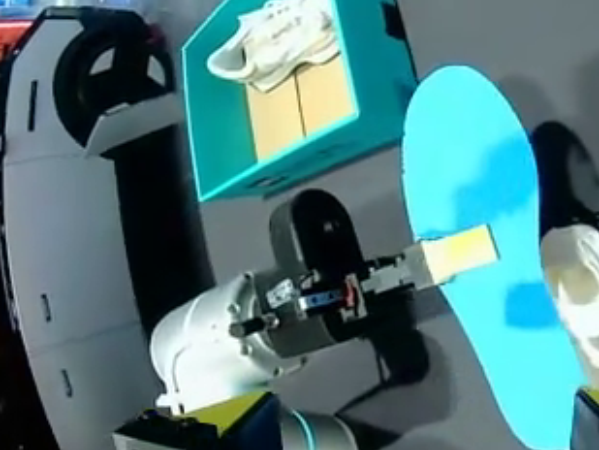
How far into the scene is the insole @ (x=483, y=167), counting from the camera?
Around 0.227m.
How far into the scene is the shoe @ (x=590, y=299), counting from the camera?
Around 0.335m.
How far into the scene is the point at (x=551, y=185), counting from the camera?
Around 0.394m.
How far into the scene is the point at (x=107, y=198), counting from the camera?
Around 2.485m.
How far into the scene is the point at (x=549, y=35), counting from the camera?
Around 0.368m.
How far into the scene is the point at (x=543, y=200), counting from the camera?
Around 0.403m.
